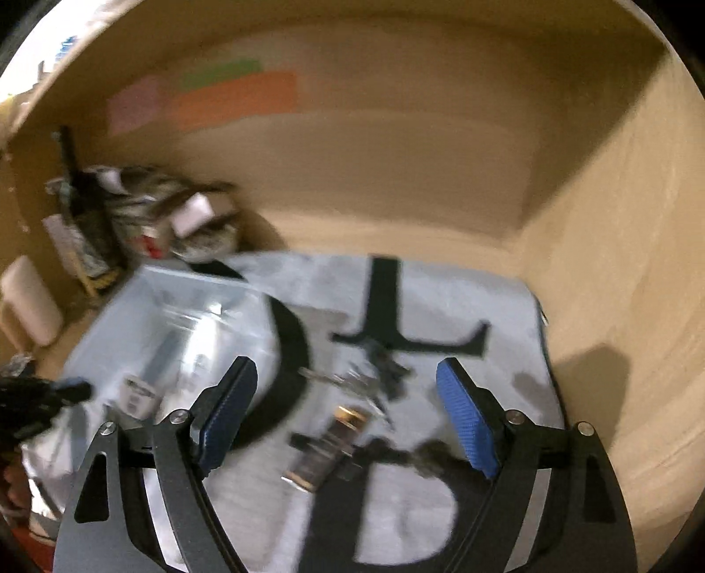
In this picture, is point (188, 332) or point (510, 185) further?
point (510, 185)

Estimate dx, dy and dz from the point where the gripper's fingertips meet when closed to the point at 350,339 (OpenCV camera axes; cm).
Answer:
(0.5, 1.2, 14.7)

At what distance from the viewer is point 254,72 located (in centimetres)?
25.3

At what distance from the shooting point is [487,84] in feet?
0.724

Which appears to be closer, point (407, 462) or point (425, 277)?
point (407, 462)

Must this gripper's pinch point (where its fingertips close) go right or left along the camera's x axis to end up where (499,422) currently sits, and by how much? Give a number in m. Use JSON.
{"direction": "right", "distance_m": 0.047}

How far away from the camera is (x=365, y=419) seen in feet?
0.688

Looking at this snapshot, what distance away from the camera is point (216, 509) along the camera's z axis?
0.143 meters

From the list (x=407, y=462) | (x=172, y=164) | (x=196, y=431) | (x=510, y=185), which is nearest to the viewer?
(x=196, y=431)

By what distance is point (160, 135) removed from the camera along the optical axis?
12.49 inches

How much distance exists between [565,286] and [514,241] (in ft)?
0.479

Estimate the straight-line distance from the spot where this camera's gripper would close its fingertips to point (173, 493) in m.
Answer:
0.098

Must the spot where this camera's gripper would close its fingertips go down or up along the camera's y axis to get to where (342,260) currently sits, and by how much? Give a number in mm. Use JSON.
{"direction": "up", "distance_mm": 80}

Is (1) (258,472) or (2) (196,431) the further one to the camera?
(1) (258,472)

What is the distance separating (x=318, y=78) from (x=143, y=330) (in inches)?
14.48

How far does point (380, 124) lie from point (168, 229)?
1.083 ft

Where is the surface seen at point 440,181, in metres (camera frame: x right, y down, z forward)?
(0.127, -0.146, 0.323)

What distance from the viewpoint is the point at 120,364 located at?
0.220 metres

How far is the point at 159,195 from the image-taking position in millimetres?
298

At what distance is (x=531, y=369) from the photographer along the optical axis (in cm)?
22.9

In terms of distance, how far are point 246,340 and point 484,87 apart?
402mm

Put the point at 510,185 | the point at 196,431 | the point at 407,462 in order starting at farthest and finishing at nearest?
the point at 510,185, the point at 407,462, the point at 196,431

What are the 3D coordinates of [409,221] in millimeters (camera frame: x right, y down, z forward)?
(92, -100, 370)

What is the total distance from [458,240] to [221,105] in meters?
0.397

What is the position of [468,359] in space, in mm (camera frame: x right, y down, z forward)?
(126, 68, 250)

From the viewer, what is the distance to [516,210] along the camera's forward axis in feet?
1.047

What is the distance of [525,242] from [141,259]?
1.863 feet
